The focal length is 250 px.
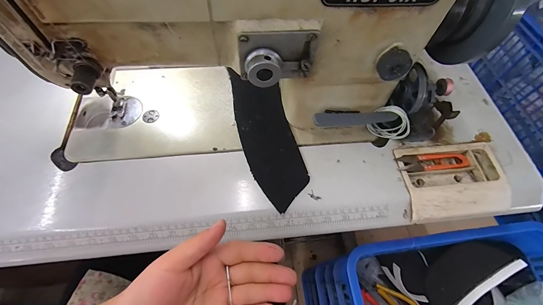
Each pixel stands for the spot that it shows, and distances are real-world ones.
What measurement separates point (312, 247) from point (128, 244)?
0.79 metres

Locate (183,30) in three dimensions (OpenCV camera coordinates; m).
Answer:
(-0.085, -0.118, 0.241)

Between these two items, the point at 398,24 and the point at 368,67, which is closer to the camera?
the point at 398,24

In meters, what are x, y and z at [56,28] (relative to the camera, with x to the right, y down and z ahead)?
(-0.203, -0.118, 0.235)

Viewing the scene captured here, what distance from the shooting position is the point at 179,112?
0.39 meters

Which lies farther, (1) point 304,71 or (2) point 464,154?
(2) point 464,154

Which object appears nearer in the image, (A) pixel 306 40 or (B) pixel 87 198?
(A) pixel 306 40

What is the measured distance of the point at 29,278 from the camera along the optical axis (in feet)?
2.51

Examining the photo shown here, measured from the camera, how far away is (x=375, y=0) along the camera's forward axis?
222mm

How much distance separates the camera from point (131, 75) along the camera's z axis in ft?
1.40

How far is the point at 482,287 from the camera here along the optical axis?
47.5cm

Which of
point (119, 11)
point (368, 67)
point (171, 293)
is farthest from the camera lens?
point (368, 67)

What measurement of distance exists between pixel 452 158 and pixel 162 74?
0.49 m

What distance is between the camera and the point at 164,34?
0.25 m

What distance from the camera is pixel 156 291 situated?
19.5cm

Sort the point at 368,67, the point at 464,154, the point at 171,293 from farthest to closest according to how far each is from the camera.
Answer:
the point at 464,154
the point at 368,67
the point at 171,293

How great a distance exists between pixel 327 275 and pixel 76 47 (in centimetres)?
62.1

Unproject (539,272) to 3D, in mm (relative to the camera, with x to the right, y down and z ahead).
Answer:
(512, 230, 474)

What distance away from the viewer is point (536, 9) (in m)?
1.10

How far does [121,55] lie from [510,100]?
4.401 feet

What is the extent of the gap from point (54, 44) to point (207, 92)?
201 mm

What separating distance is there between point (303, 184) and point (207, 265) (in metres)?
0.17

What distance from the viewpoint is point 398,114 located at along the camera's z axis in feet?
1.15
